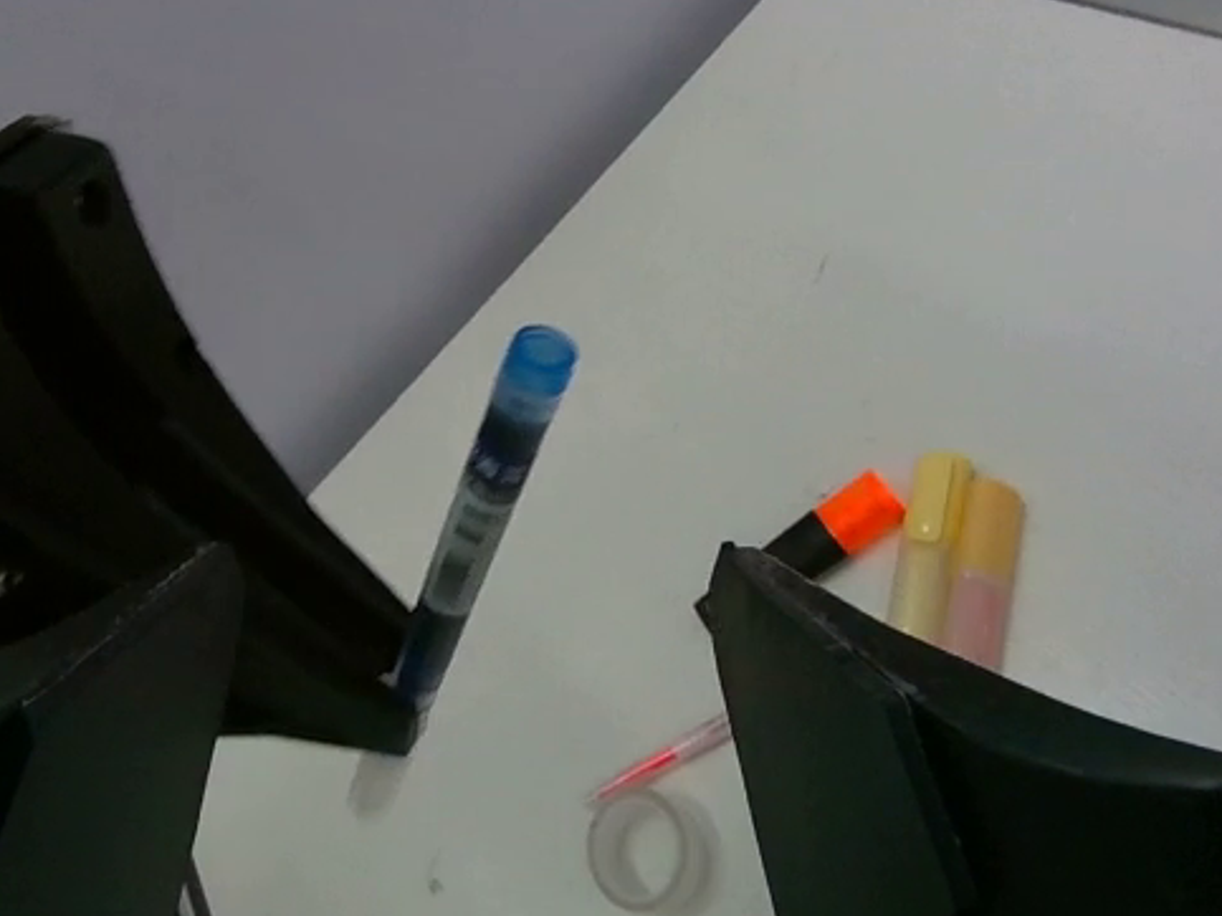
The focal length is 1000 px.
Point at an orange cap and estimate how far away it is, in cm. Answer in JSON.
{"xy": [864, 509], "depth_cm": 44.7}
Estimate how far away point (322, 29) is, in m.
0.57
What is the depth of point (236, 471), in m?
0.18
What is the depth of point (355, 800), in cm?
55.6
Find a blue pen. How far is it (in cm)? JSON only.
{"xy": [537, 368], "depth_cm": 13.0}
